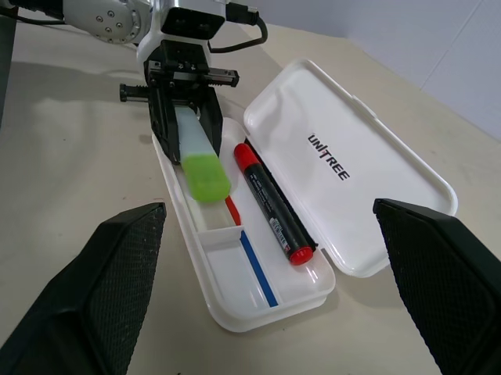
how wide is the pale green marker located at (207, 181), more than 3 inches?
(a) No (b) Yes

a

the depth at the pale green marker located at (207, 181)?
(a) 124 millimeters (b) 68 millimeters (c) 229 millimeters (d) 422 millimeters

c

